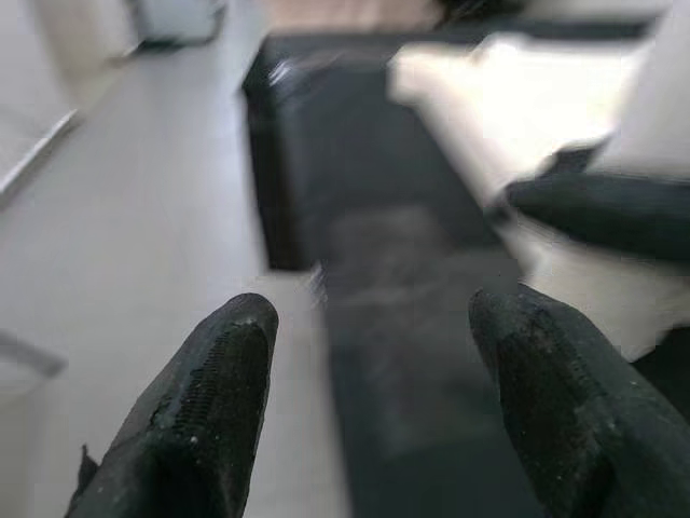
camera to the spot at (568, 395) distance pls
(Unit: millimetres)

63

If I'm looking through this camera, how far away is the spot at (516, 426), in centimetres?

7.6

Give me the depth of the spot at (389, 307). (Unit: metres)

0.247

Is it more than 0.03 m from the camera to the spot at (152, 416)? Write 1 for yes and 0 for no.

1

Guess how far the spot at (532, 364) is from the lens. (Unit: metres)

0.069

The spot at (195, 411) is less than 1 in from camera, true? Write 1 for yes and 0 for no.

0

